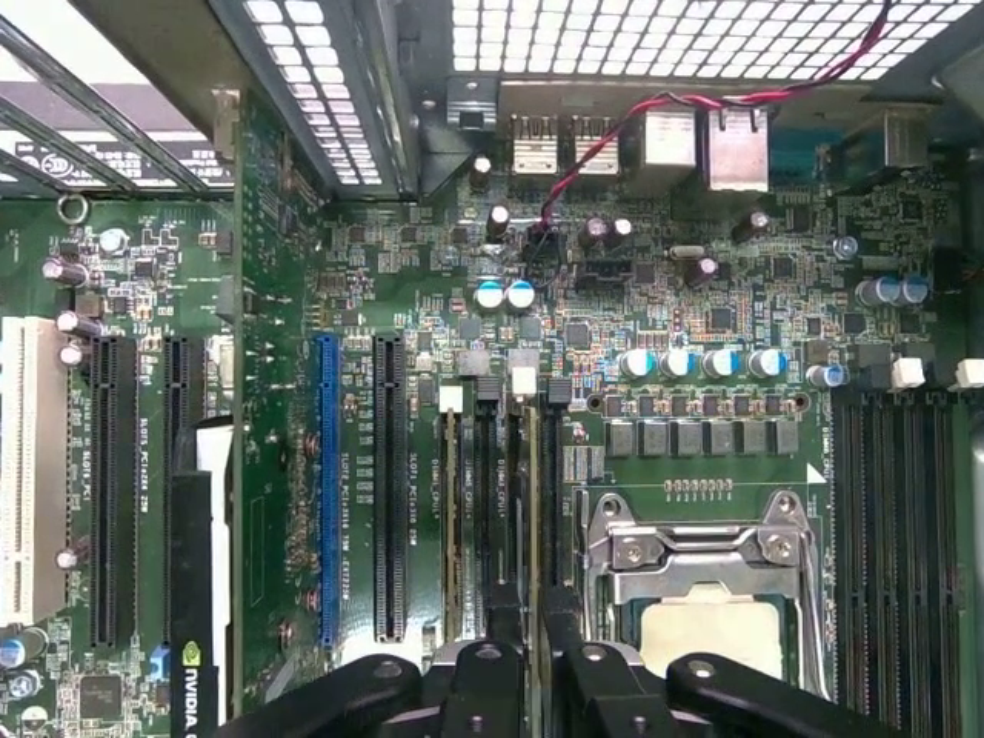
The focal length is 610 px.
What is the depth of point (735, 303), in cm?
19.3
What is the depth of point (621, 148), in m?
0.181
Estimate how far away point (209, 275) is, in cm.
18.6
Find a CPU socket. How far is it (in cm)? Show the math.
Position in the image: (712, 624)
Edges: (584, 595), (817, 593)
Size in the image = sqrt((817 - 584)**2 + (595 - 593)**2) = 233 px
True size ~ 7.2 cm
Distance from the camera = focal length * true size / size in the image = 610 * 7.2 / 233 = 18.8 cm
